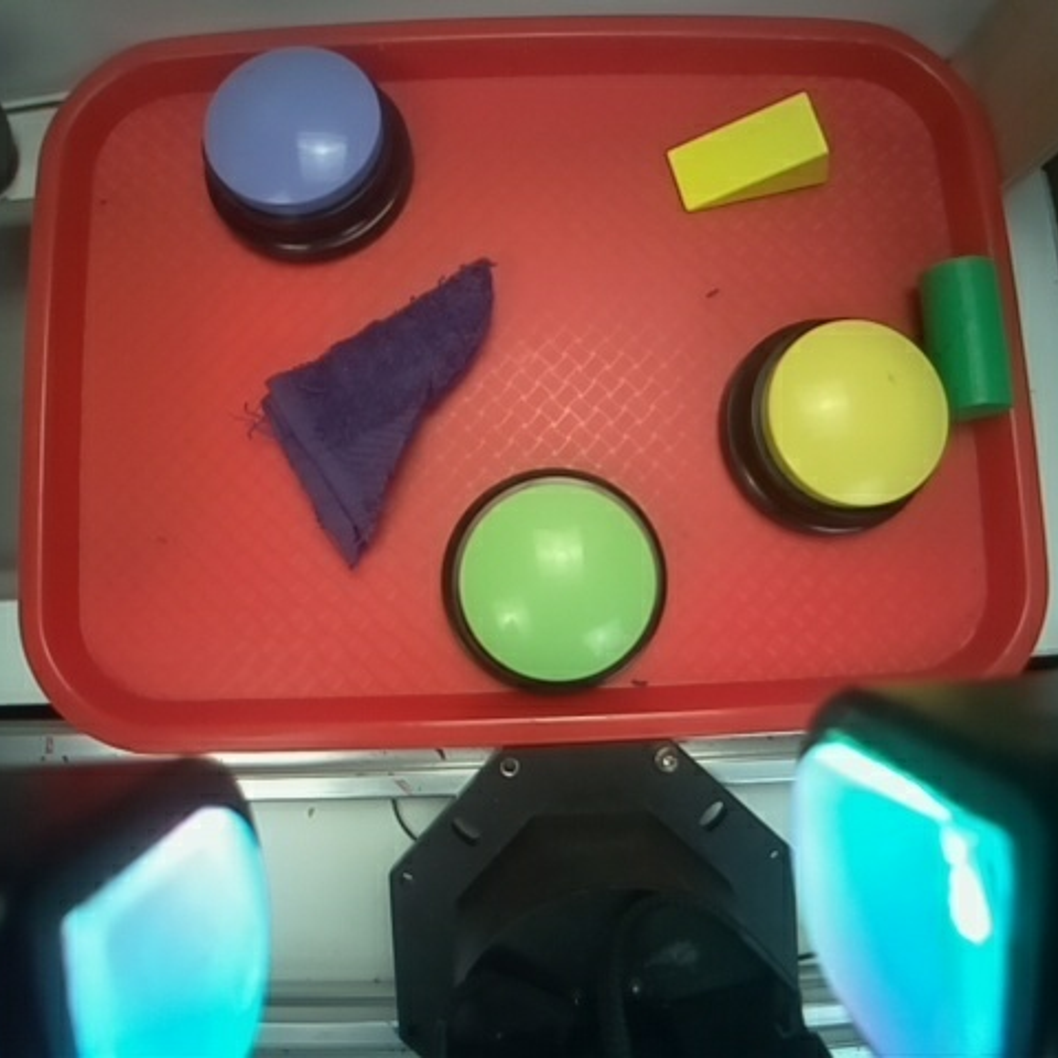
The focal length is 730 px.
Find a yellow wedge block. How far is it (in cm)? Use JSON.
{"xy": [748, 157], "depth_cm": 31.8}
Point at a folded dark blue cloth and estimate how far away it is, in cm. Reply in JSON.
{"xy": [366, 408], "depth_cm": 31.3}
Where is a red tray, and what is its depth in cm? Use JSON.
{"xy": [131, 640], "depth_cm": 31.2}
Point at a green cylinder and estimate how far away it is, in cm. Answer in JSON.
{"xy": [964, 338], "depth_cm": 30.6}
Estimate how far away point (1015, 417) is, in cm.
31.1
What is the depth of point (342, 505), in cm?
31.3
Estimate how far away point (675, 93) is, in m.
0.329
